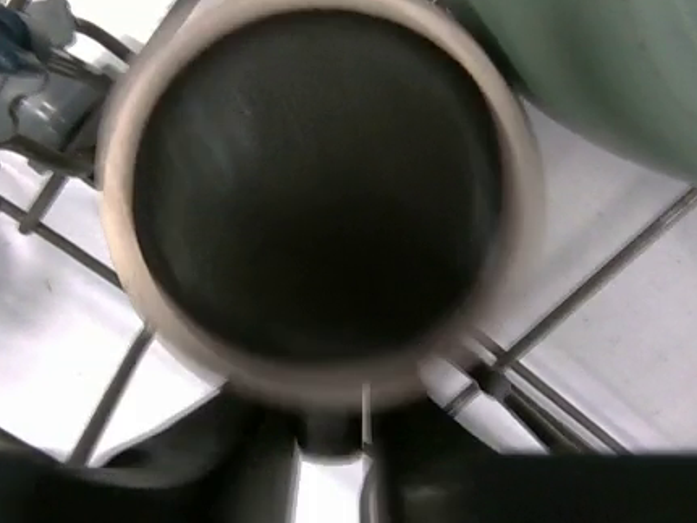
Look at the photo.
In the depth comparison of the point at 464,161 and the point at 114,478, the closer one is the point at 114,478.
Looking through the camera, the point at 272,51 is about 72 millimetres away.
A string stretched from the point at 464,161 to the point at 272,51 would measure 25 millimetres.
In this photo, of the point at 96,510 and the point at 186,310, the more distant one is the point at 186,310.
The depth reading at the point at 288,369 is 80 millimetres.
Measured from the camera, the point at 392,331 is 79 millimetres away.
